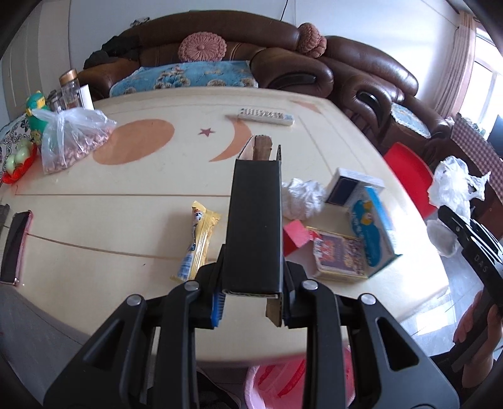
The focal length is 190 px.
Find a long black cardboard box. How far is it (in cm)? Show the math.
Pixel: (255, 220)
Opposite edges: (226, 229), (281, 231)
Size in the image = √((281 − 226)² + (231 − 229)²) = 55 px
Actual size ≈ 2.5 cm
Depth = focal length × actual size / size in the image = 190 × 2.5 / 55 = 8.6 cm
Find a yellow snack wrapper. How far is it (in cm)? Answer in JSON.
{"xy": [198, 242], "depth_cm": 20.4}
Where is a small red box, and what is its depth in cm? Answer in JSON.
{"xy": [295, 234], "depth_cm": 21.2}
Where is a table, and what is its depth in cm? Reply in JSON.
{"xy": [110, 204], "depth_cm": 24.9}
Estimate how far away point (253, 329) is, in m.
0.172
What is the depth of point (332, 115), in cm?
57.9
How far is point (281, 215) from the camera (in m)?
0.091
